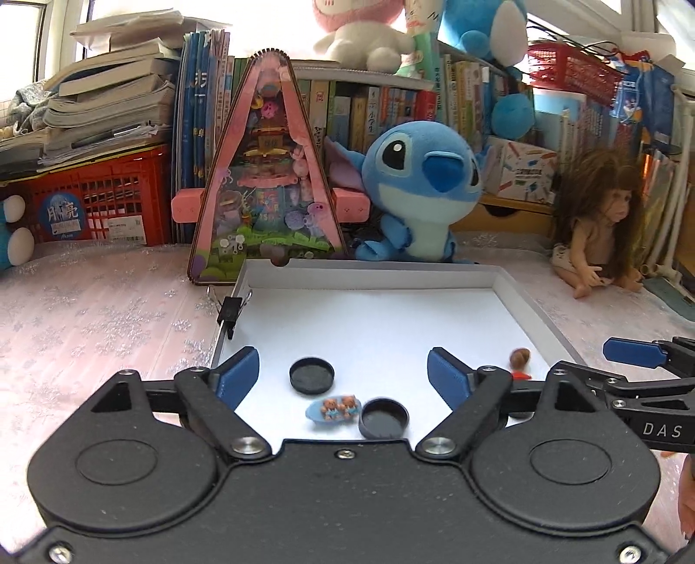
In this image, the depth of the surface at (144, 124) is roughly 305 millimetres.
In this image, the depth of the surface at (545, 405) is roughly 68 millimetres.
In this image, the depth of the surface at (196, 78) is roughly 319 millimetres.
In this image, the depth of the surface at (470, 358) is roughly 273 millimetres.
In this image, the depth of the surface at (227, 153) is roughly 280 millimetres.
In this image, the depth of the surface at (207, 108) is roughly 342 millimetres.
